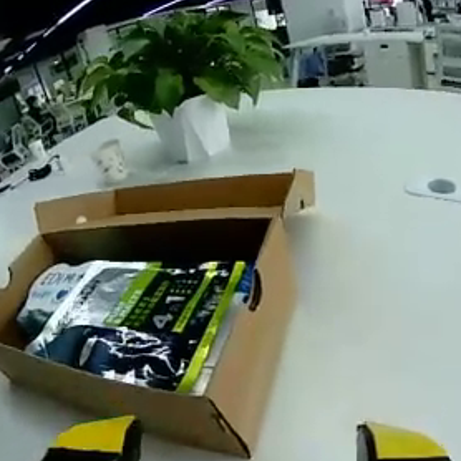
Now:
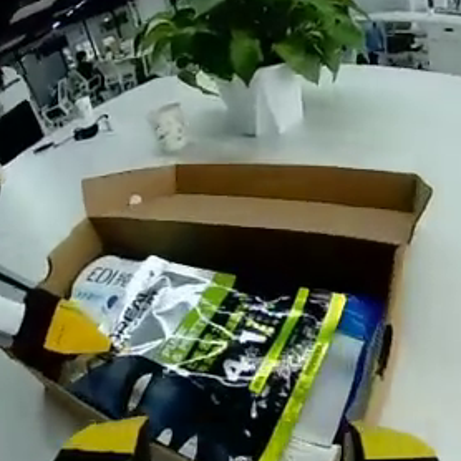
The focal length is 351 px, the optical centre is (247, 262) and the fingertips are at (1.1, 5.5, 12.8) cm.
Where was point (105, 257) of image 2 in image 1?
[56, 265]
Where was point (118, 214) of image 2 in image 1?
[64, 228]
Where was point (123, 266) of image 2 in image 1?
[70, 269]
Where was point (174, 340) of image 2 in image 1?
[115, 311]
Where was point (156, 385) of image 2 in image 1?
[100, 343]
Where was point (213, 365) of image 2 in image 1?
[145, 321]
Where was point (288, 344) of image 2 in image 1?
[202, 299]
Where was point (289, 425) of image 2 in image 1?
[201, 359]
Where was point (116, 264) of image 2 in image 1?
[65, 268]
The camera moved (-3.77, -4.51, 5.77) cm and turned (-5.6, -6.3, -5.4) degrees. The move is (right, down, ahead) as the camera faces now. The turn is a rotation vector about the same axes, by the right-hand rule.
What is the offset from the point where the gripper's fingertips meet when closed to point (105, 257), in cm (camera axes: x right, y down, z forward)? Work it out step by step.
Match in image 1: (56, 265)
Lens distortion: significant, but it mostly cancels in the depth
Without the rotation = (56, 265) rotated by (5.6, 6.3, 5.4) degrees = (104, 216)
Disparity in y = 216 - 257 = -41 px
Pixels from centre = 216 - 262 = -46 px
Depth = (focal length × move down - pixels from centre × move ahead) / disparity = (351 × (-4.51) - (-46) × 5.77) / (-41) = (-1583.01 - (-265.42)) / (-41) = -1317.59 / (-41) = 32.1 cm
Right of the camera ≈ -13.9 cm
Down from the camera ≈ -0.4 cm
From the fingertips = (right, down, depth) - fingertips = (-13.9, -0.4, 32.1) - (1.1, 5.5, 12.8) = (-15.0, -5.9, 19.3) cm
Between the fingers? no
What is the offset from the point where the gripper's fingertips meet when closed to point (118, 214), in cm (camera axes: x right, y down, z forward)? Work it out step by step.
Match in image 1: (64, 228)
Lens distortion: too large to triangulate
Depth ≈ 30.9 cm
Right of the camera ≈ -12.0 cm
Down from the camera ≈ -4.5 cm
From the fingertips = (right, down, depth) - fingertips = (-12.0, -4.5, 30.9) - (1.1, 5.5, 12.8) = (-13.1, -10.0, 18.1) cm
Between the fingers? no
